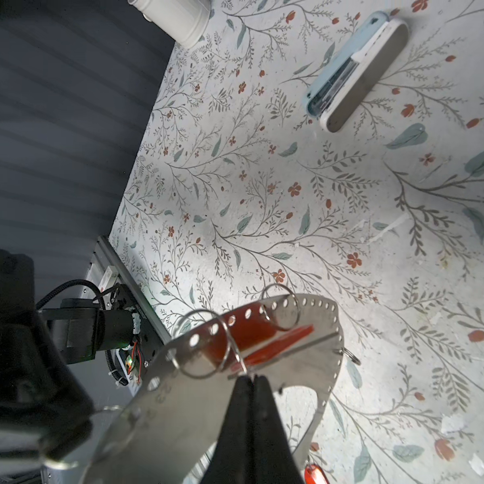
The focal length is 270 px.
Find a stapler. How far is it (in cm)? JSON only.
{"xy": [354, 71], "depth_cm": 25.9}
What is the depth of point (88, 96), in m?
0.581
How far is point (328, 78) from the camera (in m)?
0.279
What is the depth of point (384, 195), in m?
0.251
